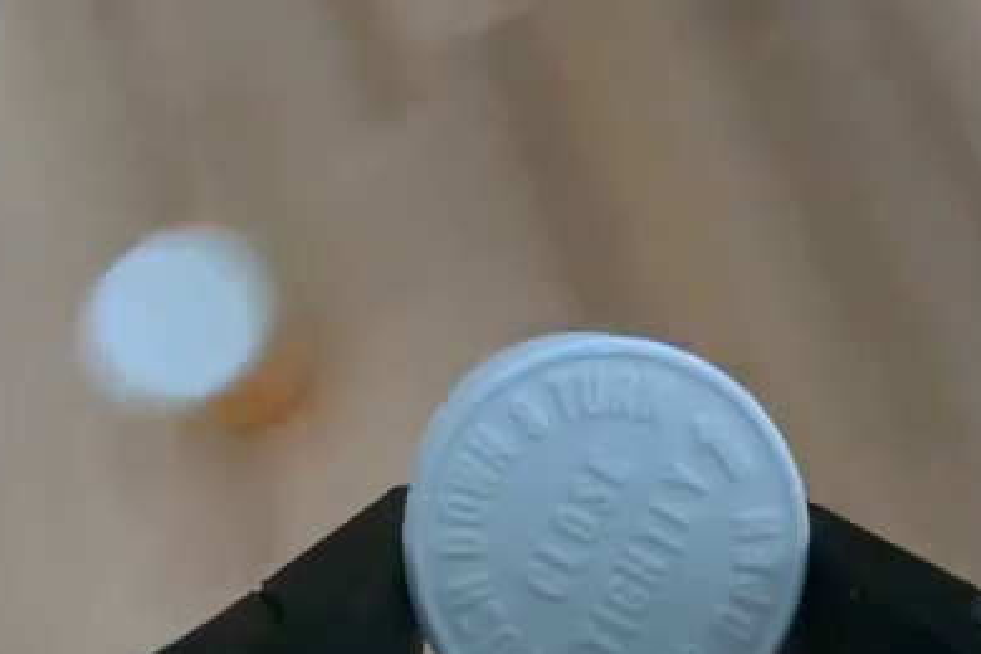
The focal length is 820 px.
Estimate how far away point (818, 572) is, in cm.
8.5
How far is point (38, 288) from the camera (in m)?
0.267
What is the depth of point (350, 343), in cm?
26.9
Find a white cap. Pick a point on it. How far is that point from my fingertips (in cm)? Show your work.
Where the fingertips would meet: at (604, 519), depth ≈ 10.9 cm
White cap: at (609, 499), depth ≈ 8.6 cm
Forward = object depth - fingertip depth = 8.6 - 10.9 = -2.3 cm
Right of the fingertips ≈ -0.2 cm
Down from the fingertips ≈ -0.6 cm
Total distance = sqrt(forward^2 + right^2 + down^2) = sqrt((-2.3)^2 + (-0.2)^2 + (-0.6)^2) = 2.4 cm
